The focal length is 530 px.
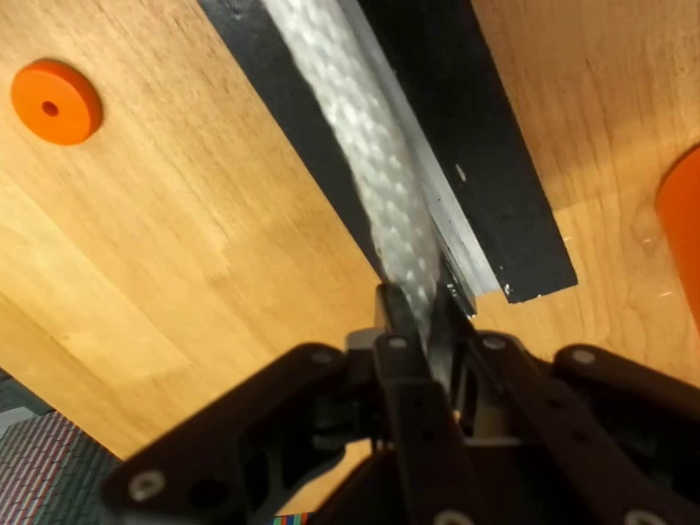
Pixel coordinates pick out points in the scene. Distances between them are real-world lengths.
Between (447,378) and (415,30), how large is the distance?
99 mm

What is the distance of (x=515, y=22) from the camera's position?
0.207 m

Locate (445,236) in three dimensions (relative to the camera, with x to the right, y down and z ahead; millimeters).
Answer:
(35, -10, 202)

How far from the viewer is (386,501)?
8.3 centimetres

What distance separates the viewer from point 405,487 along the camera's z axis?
7.5 cm

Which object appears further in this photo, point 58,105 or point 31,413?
point 31,413

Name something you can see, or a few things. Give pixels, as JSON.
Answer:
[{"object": "rope", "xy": [373, 146]}]

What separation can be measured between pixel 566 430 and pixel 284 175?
194 millimetres

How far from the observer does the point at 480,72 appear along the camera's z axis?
0.162 metres

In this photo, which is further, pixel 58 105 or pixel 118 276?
pixel 118 276

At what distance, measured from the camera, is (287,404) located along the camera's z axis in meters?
0.104

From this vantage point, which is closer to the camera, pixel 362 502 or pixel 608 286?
pixel 362 502

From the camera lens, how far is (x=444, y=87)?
165 mm

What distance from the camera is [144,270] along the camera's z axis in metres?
0.307

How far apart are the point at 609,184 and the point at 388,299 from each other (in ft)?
0.483

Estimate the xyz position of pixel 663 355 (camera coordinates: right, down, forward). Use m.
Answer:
(0.180, 0.054, 0.318)

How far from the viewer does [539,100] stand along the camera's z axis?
0.741 ft

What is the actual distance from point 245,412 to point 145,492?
2.4 cm
